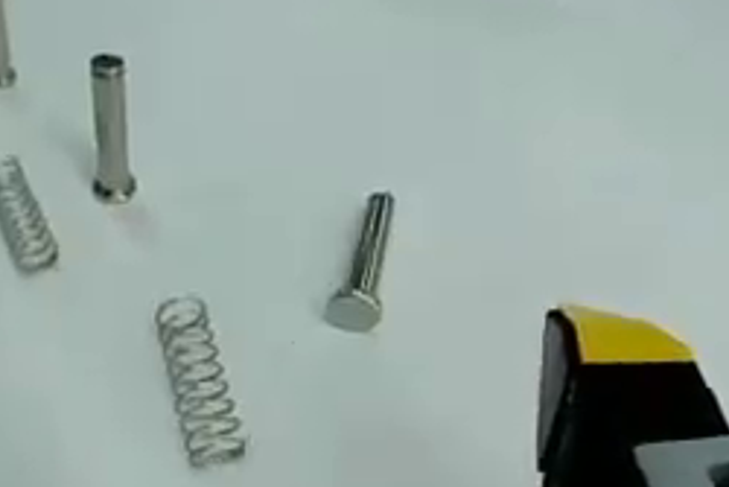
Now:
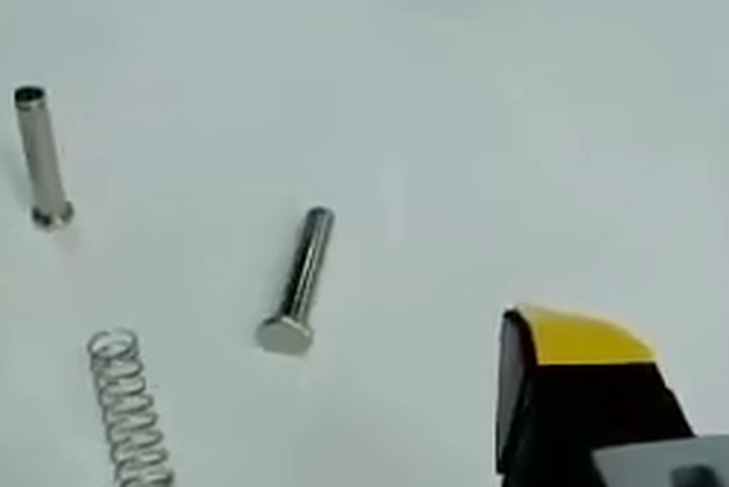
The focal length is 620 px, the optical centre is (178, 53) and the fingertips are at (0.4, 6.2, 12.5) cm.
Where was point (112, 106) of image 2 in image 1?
[170, 90]
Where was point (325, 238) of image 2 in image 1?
[387, 221]
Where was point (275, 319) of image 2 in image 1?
[345, 292]
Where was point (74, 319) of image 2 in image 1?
[139, 288]
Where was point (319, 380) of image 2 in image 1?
[381, 359]
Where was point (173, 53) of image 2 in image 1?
[228, 44]
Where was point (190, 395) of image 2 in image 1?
[259, 367]
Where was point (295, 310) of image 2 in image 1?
[365, 284]
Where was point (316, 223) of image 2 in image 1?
[377, 206]
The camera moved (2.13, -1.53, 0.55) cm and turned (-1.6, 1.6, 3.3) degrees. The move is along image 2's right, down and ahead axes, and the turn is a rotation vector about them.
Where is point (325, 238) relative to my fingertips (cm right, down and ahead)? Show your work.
In image 1: (387, 221)
Lens distortion: too large to triangulate
Estimated depth ≈ 22.1 cm
Right of the camera ≈ 5.5 cm
Down from the camera ≈ 7.0 cm
From the fingertips = (right, down, depth) − fingertips = (5.5, 7.0, 22.1) − (0.4, 6.2, 12.5) = (5.1, 0.8, 9.6) cm
Between the fingers? no
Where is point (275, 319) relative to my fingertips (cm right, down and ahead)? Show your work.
In image 1: (345, 292)
Lens distortion: too large to triangulate
Estimated depth ≈ 18.7 cm
Right of the camera ≈ 3.2 cm
Down from the camera ≈ 8.7 cm
From the fingertips = (right, down, depth) − fingertips = (3.2, 8.7, 18.7) − (0.4, 6.2, 12.5) = (2.8, 2.5, 6.2) cm
Between the fingers? no
